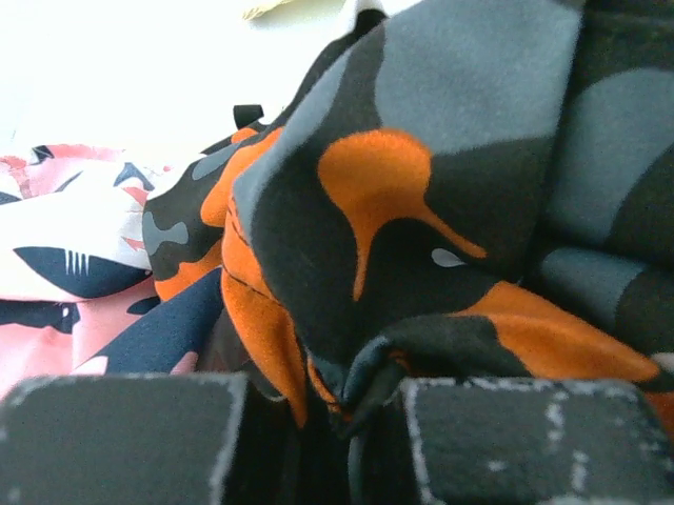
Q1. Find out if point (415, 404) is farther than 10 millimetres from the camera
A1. yes

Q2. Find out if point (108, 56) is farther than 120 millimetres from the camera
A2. yes

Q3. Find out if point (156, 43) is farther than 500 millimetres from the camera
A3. no

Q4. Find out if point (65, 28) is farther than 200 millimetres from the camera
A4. yes

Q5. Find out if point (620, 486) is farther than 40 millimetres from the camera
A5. no

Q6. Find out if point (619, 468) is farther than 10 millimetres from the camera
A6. yes

